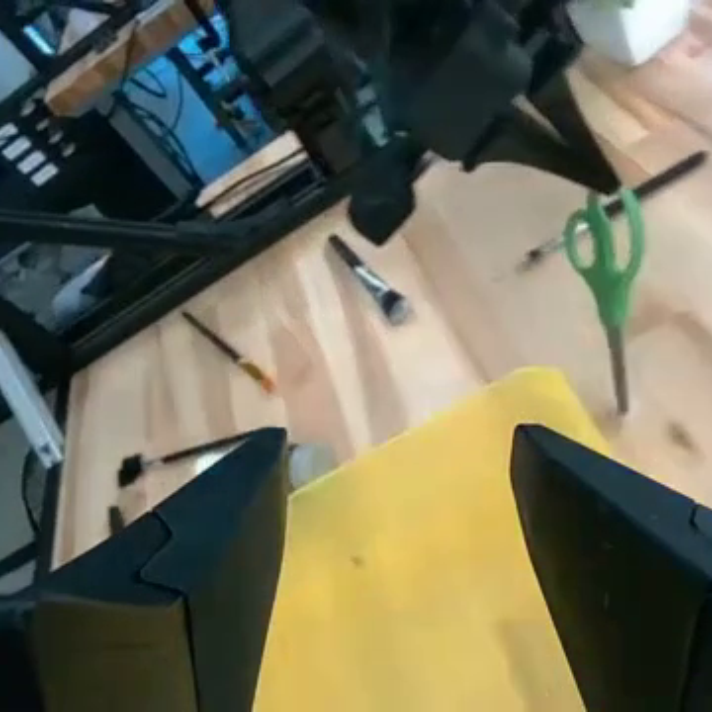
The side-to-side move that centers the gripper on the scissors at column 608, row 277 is 12 cm right.
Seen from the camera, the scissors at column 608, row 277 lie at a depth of 34 cm.
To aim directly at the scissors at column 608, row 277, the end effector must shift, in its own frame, down.
